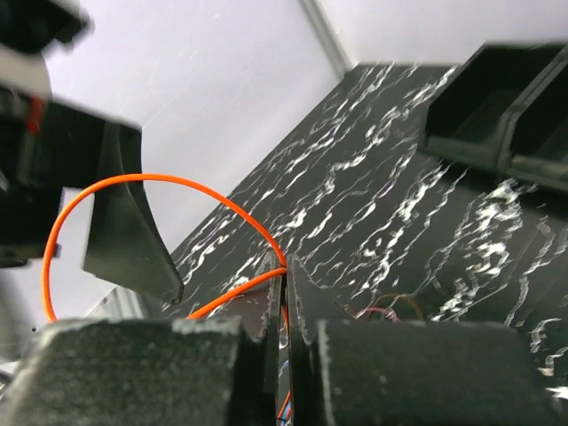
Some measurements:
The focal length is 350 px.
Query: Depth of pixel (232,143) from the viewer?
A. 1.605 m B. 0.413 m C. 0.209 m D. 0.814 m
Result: D
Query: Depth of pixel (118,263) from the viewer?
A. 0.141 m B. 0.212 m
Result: B
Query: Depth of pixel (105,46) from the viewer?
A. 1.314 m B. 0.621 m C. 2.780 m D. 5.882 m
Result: B
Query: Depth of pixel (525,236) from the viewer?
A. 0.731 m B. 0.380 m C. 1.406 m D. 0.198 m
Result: B
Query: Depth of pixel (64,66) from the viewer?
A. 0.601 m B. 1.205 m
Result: A
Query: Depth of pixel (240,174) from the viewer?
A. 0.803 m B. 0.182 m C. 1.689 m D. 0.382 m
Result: A
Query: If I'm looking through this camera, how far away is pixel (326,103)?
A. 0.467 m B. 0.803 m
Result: B
